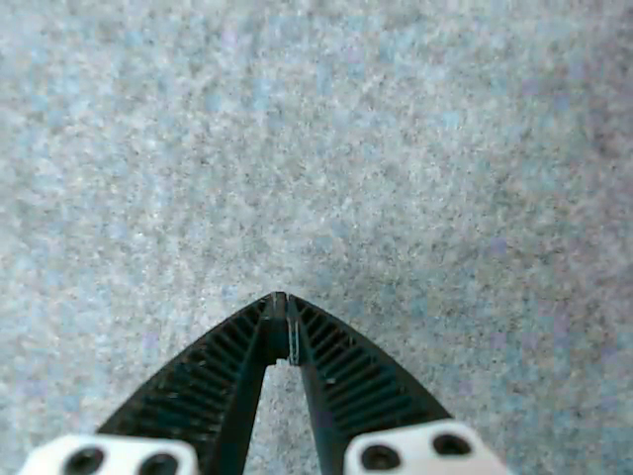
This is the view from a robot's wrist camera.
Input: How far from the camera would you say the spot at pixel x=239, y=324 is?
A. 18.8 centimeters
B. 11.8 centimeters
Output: B
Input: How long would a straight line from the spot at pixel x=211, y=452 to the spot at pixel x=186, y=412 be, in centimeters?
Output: 1.2 centimeters.
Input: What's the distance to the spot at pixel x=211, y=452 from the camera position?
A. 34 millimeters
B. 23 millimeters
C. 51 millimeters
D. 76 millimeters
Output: D
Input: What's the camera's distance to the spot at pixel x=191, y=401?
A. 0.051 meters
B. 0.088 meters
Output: B
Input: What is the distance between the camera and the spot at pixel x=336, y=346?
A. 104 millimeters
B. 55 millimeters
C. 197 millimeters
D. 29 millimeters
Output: A
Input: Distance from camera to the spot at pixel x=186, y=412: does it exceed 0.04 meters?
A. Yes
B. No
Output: A
